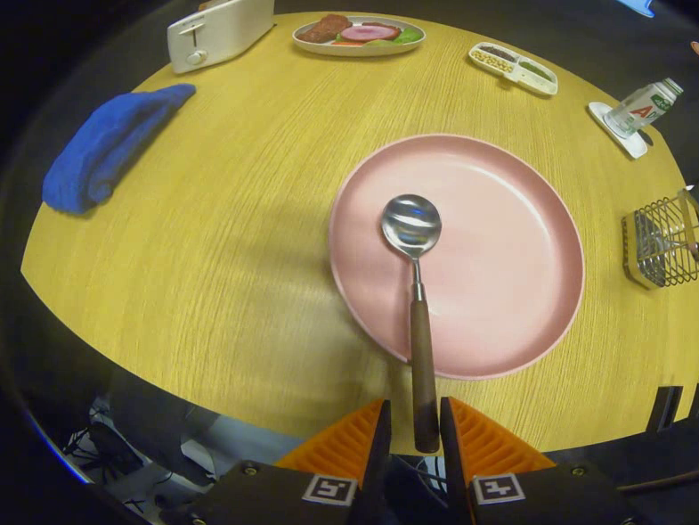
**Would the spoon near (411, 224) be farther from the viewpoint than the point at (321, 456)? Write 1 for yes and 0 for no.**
1

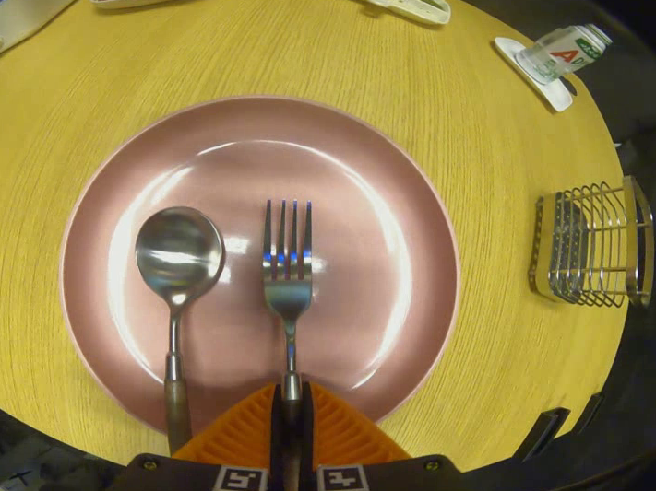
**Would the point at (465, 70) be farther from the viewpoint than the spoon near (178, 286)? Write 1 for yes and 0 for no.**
1

